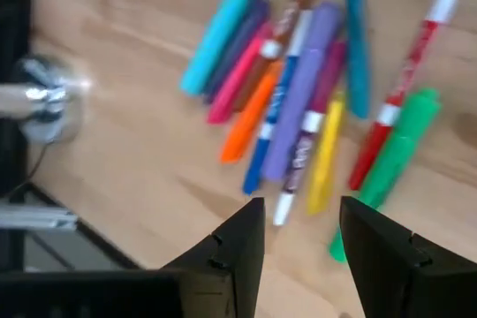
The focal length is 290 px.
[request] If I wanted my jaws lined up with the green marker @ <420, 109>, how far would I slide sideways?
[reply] right: 6.8 cm
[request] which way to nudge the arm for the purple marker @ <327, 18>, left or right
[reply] right
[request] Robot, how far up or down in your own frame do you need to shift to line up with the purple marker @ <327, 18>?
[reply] up: 7.5 cm
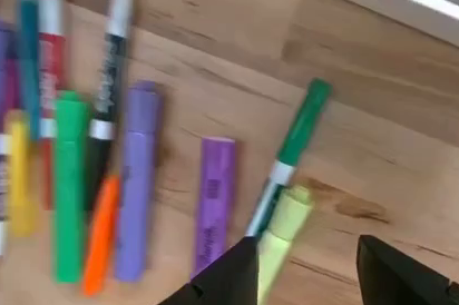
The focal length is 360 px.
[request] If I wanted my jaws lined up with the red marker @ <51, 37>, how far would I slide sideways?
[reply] left: 14.1 cm
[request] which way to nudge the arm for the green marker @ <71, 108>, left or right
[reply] left
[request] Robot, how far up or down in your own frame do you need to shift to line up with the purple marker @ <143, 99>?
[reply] up: 3.1 cm
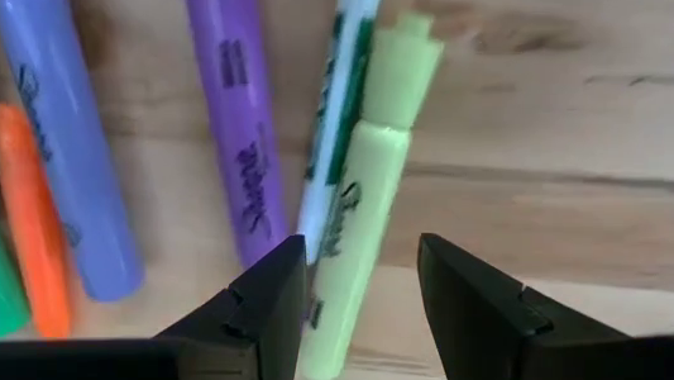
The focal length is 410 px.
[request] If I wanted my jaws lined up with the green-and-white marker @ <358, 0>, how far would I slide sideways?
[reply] left: 0.3 cm
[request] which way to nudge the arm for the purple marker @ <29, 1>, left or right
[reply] left
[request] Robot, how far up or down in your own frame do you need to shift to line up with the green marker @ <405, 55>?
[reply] up: 4.8 cm
